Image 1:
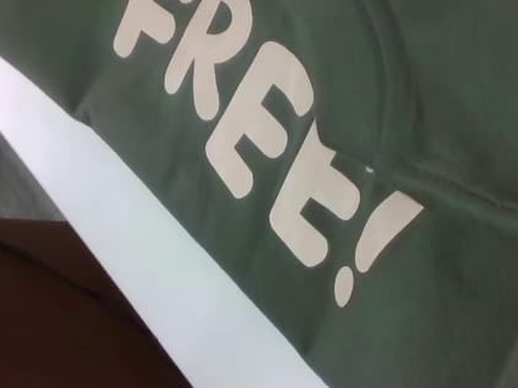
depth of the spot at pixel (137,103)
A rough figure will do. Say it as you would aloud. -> thirty-one centimetres
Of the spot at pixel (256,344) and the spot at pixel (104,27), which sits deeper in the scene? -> the spot at pixel (104,27)
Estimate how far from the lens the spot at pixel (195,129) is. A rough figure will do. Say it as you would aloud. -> twenty-nine centimetres
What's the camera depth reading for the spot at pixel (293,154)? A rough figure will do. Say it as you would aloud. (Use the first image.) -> twenty-six centimetres
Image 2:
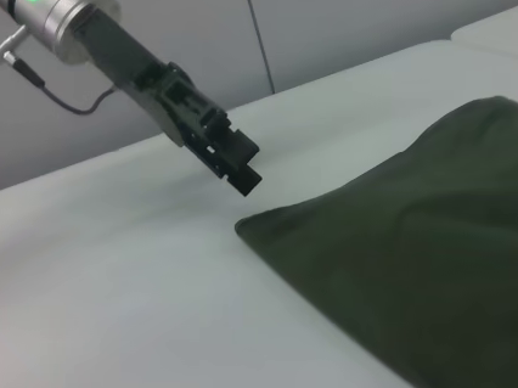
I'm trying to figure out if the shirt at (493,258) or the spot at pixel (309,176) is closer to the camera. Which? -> the shirt at (493,258)
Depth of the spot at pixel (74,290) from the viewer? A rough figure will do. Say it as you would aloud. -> fifty-three centimetres
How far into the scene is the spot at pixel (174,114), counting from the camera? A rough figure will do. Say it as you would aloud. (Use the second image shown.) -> fifty-one centimetres
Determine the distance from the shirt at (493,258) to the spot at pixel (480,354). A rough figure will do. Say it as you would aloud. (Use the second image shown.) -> eight centimetres
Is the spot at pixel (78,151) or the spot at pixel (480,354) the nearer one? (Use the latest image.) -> the spot at pixel (480,354)
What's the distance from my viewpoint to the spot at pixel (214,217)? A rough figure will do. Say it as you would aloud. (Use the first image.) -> twenty-eight centimetres
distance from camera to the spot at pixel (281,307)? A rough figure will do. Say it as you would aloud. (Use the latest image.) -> forty-four centimetres
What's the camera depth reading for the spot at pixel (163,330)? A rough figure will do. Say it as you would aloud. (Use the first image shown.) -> thirty centimetres
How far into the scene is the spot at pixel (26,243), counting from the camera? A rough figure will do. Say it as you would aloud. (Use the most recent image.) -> sixty-three centimetres
